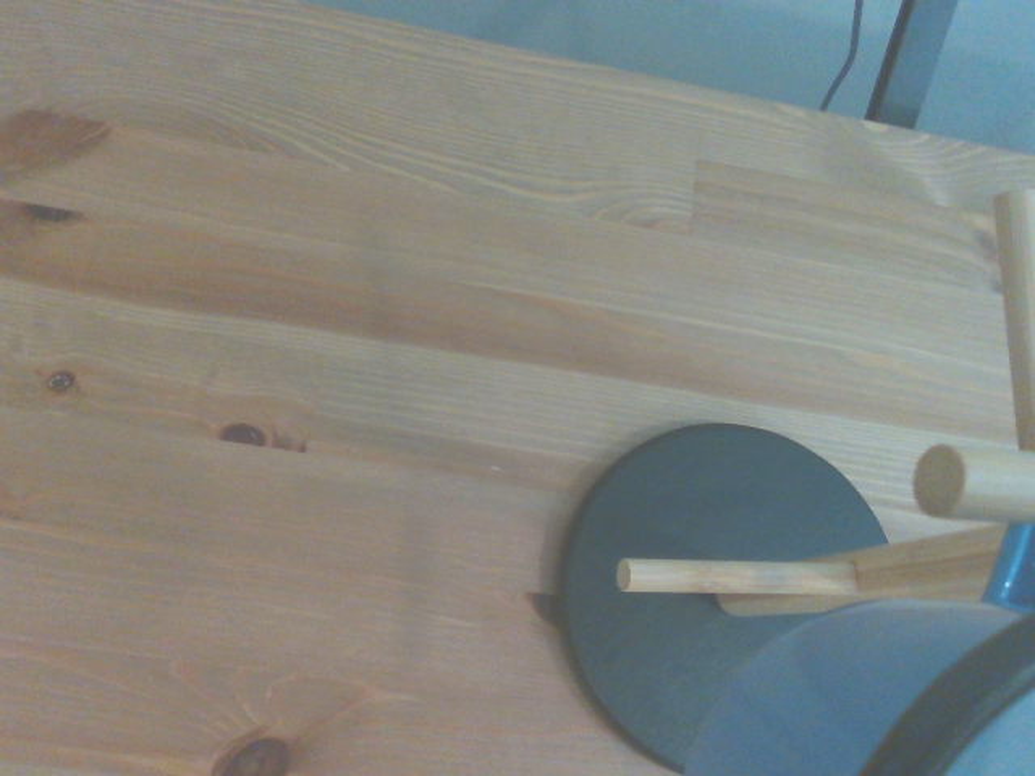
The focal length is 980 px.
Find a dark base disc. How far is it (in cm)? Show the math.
Pixel: (717, 492)
Endpoints: (584, 688), (800, 445)
Apparent size = √((800 − 584)² + (688 − 445)²) = 325 px
Physical size ≈ 14.7 cm
Depth = focal length × physical size ÷ apparent size = 980 × 14.7 ÷ 325 = 44.3 cm
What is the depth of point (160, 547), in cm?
40.9
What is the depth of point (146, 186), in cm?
44.8
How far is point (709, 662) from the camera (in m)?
0.415
